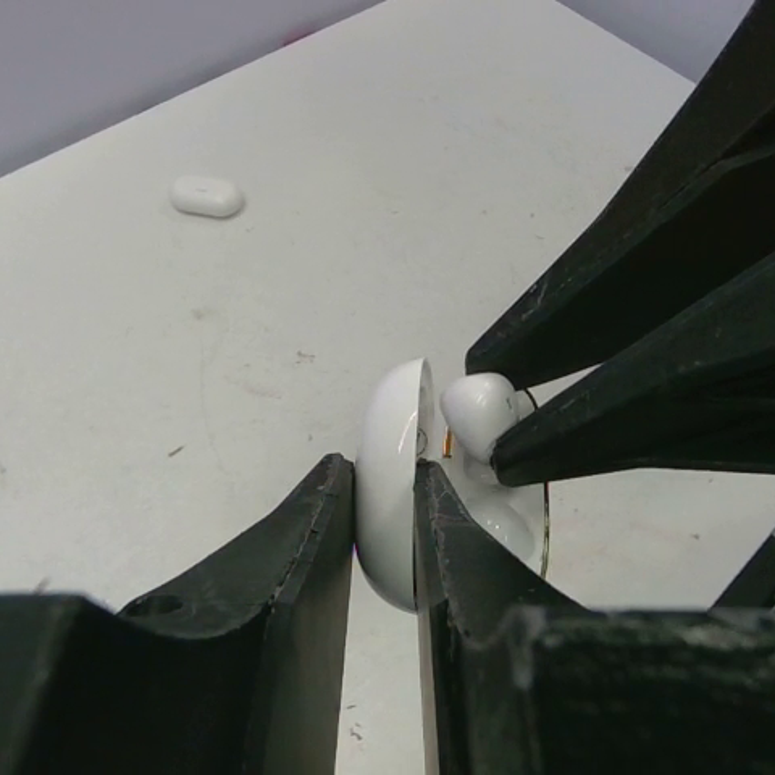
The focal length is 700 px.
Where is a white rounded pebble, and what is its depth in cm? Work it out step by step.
Pixel: (207, 197)
Edge pixels: (169, 192), (245, 201)
Apparent size = √((245 − 169)² + (201 − 192)²) = 77 px
Actual size ≈ 7.0 cm
Distance from the camera = focal length × actual size ÷ apparent size = 700 × 7.0 ÷ 77 = 63.6 cm
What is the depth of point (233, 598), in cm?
7.6
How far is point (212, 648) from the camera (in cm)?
4.3
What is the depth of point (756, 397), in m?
0.11
